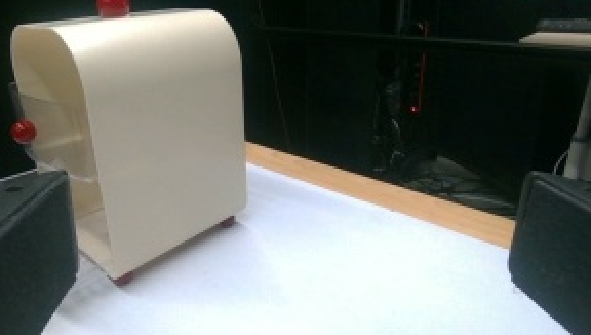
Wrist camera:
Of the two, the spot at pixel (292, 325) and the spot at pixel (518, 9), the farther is the spot at pixel (518, 9).
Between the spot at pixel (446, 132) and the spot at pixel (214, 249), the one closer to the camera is the spot at pixel (214, 249).
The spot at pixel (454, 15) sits 2.05 m from the camera.
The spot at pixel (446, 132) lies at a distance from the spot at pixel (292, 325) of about 2.03 m.
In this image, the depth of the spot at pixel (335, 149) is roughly 1.86 m.
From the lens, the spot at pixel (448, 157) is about 2.22 m away.
